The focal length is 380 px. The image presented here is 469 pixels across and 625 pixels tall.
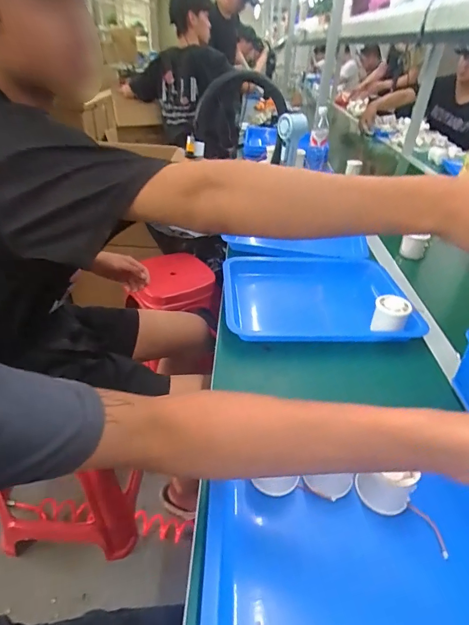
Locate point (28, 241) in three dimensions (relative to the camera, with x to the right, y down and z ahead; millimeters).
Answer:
(-260, -89, 484)

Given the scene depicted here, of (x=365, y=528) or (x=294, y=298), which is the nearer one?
(x=365, y=528)

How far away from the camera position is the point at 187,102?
2.16m

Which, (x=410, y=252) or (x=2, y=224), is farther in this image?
(x=410, y=252)

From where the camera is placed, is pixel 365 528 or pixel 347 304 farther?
pixel 347 304

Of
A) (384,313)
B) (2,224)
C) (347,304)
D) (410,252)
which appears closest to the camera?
(2,224)

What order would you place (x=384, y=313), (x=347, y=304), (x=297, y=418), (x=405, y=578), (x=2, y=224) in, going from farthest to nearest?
(x=347, y=304) > (x=384, y=313) > (x=2, y=224) > (x=405, y=578) > (x=297, y=418)

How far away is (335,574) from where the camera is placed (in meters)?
0.38

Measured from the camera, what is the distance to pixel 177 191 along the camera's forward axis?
1.355ft

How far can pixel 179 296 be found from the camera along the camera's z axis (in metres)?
1.33

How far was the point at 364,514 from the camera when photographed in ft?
1.30

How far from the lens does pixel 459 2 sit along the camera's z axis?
0.73 m

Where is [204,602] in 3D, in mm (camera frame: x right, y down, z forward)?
(-24, 235, 309)

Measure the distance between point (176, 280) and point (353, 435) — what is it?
46.90 inches

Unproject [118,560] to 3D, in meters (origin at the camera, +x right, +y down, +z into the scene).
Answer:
(-0.320, 0.682, 1.051)

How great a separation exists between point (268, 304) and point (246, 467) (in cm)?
55.7

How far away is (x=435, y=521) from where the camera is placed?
37.8cm

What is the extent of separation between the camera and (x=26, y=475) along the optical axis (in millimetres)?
260

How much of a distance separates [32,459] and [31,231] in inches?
12.60

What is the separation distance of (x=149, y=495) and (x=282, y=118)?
1.13 m

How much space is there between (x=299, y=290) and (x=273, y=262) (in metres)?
0.09

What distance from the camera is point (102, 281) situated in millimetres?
963

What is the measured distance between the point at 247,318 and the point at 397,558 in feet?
1.82
